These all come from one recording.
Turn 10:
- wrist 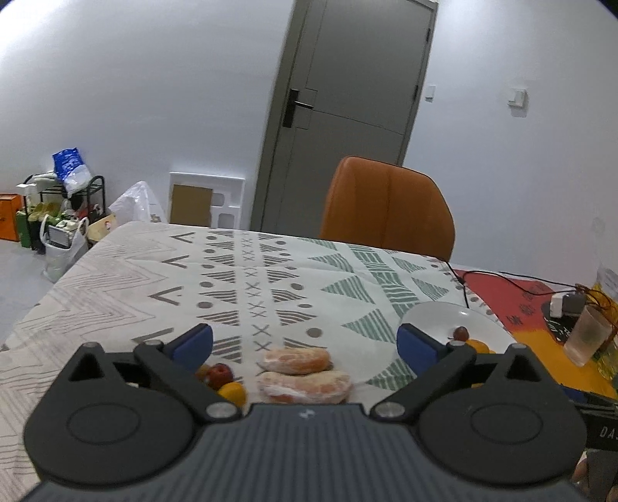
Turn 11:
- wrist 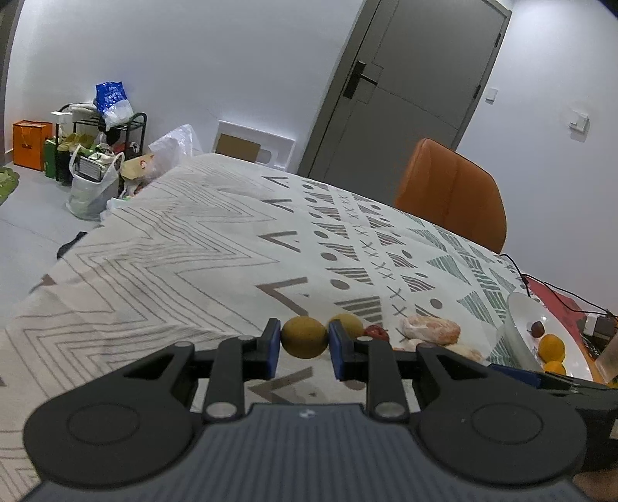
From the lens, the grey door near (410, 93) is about 1.382 meters away.
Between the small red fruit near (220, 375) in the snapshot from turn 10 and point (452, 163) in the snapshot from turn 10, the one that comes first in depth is the small red fruit near (220, 375) in the snapshot from turn 10.
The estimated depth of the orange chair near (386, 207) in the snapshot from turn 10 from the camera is 0.842 meters.
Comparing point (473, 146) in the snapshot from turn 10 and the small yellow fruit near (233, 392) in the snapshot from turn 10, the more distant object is point (473, 146) in the snapshot from turn 10.
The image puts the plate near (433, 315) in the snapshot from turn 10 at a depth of 0.356 meters.
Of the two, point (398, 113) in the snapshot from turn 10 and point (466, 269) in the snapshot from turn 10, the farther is point (398, 113) in the snapshot from turn 10.
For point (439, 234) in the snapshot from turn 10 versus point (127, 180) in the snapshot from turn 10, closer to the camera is point (439, 234) in the snapshot from turn 10.
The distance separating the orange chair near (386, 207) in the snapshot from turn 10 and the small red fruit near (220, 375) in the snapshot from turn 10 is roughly 0.739 meters.
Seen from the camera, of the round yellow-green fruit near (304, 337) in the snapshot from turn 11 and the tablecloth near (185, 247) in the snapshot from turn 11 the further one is the tablecloth.
